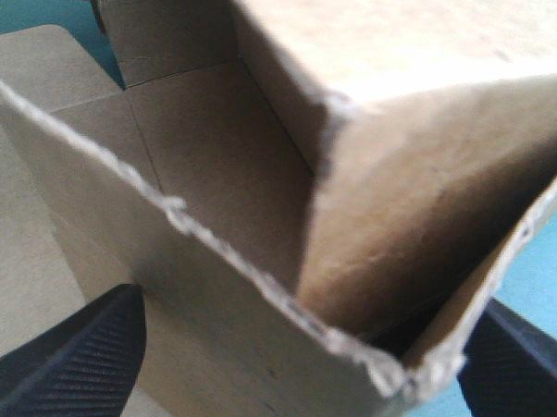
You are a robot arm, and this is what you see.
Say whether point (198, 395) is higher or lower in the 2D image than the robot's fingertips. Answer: lower
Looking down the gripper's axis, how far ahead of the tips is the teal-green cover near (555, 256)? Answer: 14.7 centimetres
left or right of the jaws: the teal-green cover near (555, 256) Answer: right
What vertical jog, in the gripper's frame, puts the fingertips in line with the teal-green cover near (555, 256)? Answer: 5.9 centimetres down
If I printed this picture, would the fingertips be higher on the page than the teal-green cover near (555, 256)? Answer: no
